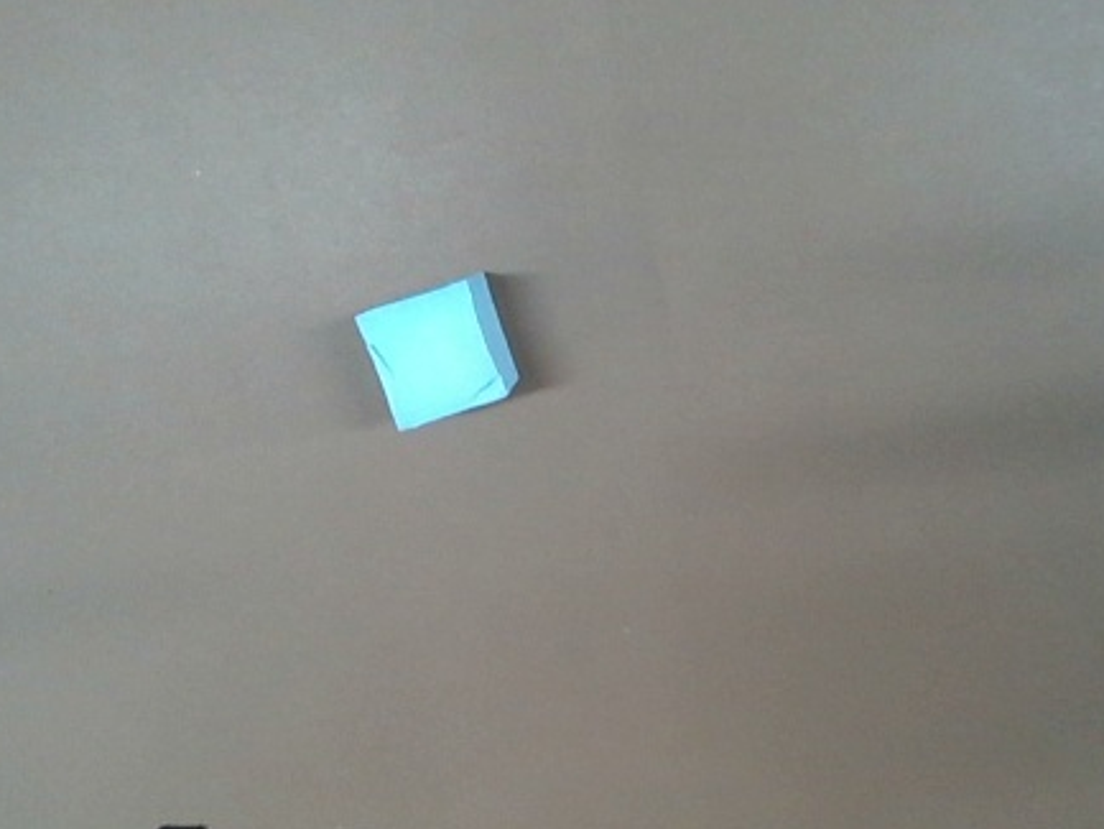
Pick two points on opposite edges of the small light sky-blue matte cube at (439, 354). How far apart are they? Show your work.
Real size ~ 6.0 cm
Edges: (419, 293), (459, 412)
Apparent size = sqrt((459 - 419)**2 + (412 - 293)**2) = 126 px
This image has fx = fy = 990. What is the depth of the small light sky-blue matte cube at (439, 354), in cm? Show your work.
Distance = focal length * real size / apparent size = 990 * 6.0 / 126 = 47.1 cm
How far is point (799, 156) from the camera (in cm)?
50.1
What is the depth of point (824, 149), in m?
0.499
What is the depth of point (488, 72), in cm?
49.8
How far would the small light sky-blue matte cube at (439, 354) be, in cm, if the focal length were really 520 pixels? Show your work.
Distance = focal length * real size / apparent size = 520 * 6.0 / 126 = 24.8 cm
